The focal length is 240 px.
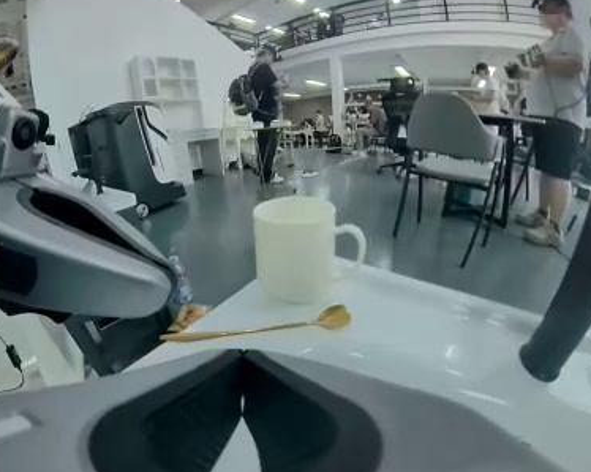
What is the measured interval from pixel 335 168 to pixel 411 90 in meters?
1.495

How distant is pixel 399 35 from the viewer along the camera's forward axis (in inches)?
152.14

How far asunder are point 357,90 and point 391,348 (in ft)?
22.355

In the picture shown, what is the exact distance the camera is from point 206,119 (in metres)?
3.372

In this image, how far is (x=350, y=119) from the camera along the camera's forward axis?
5179mm

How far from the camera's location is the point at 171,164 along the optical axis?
6.634 feet

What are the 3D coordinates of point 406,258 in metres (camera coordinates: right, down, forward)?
(0.588, 0.116, 1.230)

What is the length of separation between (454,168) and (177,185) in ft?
7.324

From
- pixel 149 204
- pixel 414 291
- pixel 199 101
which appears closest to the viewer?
pixel 414 291

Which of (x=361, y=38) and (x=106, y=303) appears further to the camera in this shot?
(x=361, y=38)

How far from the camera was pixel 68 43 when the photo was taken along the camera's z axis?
1.361m

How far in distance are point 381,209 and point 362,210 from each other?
0.562 ft

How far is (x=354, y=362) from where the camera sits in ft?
0.634

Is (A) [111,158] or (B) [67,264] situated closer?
(B) [67,264]

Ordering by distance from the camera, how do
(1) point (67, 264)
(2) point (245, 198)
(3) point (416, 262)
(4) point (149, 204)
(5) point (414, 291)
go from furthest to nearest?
(2) point (245, 198) → (4) point (149, 204) → (3) point (416, 262) → (5) point (414, 291) → (1) point (67, 264)

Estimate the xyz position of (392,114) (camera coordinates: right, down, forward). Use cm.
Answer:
(117.6, -139.6, 257.5)

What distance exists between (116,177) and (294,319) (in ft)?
6.996

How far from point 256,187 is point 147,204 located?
1.234 m

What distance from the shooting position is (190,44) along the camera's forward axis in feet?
9.176

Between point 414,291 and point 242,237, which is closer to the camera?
point 414,291

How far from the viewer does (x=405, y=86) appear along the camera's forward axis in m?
2.347

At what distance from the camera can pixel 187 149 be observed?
9.157 feet

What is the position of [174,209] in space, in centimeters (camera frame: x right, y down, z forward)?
(-115.2, -25.9, 206.4)
